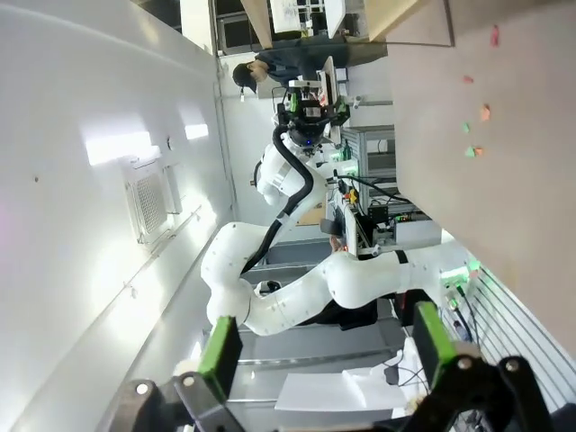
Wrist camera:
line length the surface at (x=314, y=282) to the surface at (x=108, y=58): 8.5ft
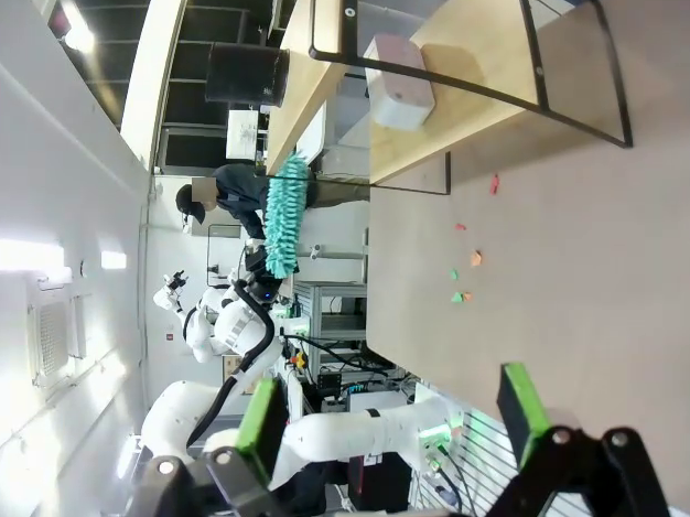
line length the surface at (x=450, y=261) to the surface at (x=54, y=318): 10.1ft
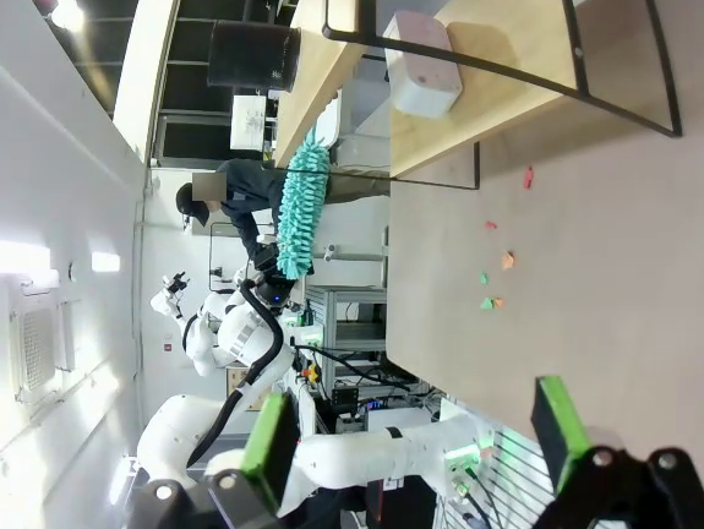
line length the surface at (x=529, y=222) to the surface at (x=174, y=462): 2.6ft
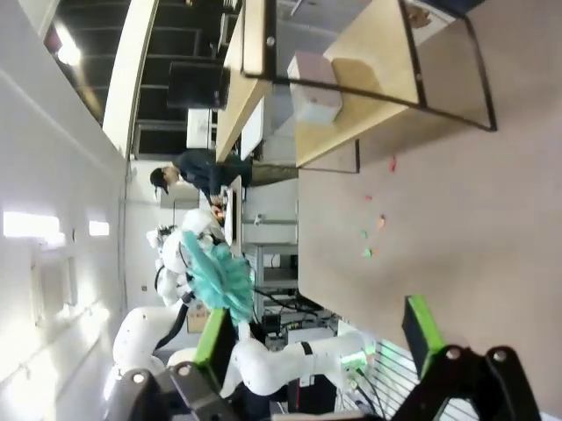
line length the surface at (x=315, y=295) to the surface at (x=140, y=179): 17.2ft
